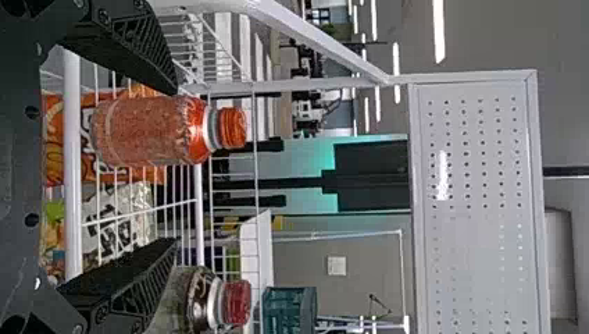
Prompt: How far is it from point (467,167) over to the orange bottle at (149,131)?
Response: The distance is about 0.44 metres.

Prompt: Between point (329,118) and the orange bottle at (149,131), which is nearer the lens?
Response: Pretty sure it's the orange bottle at (149,131).

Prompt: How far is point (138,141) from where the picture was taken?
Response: I'd estimate 0.26 metres.

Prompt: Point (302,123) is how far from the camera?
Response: Somewhere near 7.94 metres.

